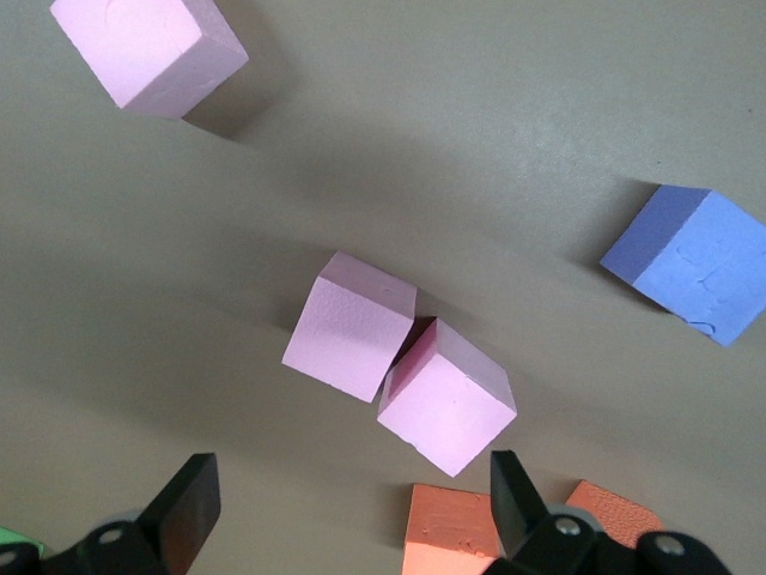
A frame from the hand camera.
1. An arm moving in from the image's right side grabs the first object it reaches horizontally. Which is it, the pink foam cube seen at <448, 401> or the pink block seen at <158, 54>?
the pink foam cube
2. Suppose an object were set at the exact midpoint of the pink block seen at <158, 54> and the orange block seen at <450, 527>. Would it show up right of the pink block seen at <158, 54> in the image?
yes
